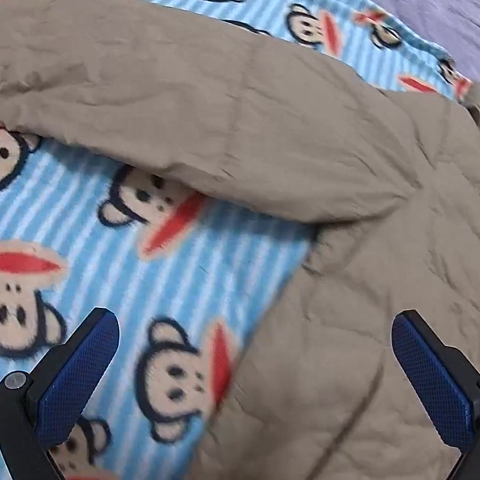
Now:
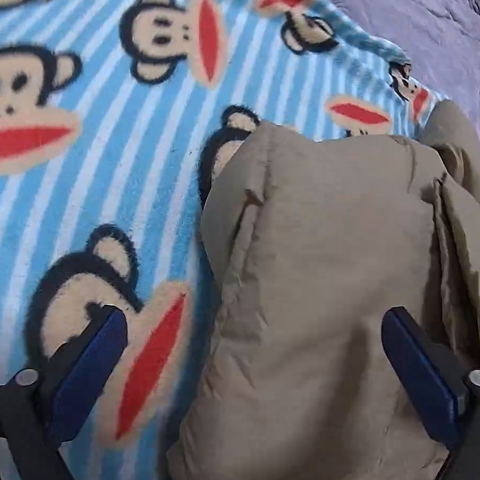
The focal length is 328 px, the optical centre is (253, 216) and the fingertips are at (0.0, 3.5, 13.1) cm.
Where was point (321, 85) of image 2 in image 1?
[394, 65]
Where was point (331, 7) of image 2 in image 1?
[398, 21]
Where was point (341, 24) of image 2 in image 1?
[405, 32]
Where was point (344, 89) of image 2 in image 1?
[407, 69]
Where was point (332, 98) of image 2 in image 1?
[400, 74]
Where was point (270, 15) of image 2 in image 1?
[363, 25]
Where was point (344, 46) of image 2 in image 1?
[407, 46]
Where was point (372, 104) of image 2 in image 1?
[425, 81]
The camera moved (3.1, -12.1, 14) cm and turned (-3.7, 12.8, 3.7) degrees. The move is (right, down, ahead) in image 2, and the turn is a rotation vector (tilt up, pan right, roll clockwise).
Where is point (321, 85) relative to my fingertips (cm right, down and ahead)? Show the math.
Same point in image 1: (394, 65)
Lens distortion: too large to triangulate
Estimated depth ≈ 22.2 cm
Right of the camera ≈ 5.0 cm
Down from the camera ≈ -9.6 cm
Offset = (right, down, depth) - fingertips = (5.0, -9.6, 22.2) - (0.0, 3.5, 13.1) = (5.0, -13.1, 9.1) cm
Between the fingers? no
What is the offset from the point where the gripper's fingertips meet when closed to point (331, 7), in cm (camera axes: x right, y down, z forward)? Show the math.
Same point in image 1: (398, 21)
Lens distortion: too large to triangulate
Estimated depth ≈ 23.7 cm
Right of the camera ≈ 6.8 cm
Down from the camera ≈ -18.3 cm
Offset = (right, down, depth) - fingertips = (6.8, -18.3, 23.7) - (0.0, 3.5, 13.1) = (6.8, -21.8, 10.6) cm
Between the fingers? no
